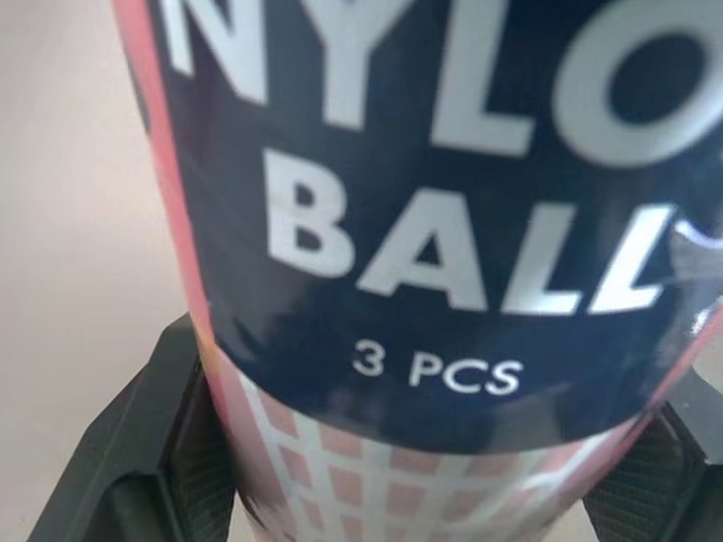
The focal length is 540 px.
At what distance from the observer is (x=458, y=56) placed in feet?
0.125

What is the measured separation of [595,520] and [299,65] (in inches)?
2.72

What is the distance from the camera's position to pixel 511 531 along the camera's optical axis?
63 millimetres

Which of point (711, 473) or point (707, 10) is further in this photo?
point (711, 473)

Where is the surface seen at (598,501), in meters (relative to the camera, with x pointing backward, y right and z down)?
(-0.071, 0.032, 0.031)

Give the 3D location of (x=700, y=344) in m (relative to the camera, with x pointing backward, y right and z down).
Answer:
(-0.054, 0.034, 0.007)

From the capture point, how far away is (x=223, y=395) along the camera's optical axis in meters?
0.059

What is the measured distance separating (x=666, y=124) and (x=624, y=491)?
4.8 centimetres

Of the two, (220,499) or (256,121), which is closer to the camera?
(256,121)

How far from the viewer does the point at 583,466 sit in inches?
2.30

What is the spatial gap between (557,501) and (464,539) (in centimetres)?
1.2

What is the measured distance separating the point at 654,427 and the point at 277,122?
54 millimetres

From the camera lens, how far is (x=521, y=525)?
62 mm

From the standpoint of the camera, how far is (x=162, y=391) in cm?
6.2

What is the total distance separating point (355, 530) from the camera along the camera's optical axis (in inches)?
2.39

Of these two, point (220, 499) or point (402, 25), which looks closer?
point (402, 25)

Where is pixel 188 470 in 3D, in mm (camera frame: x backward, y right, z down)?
(-59, -20, 23)

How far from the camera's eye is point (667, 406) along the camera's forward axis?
0.063 meters

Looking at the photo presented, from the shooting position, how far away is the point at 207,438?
0.209 ft
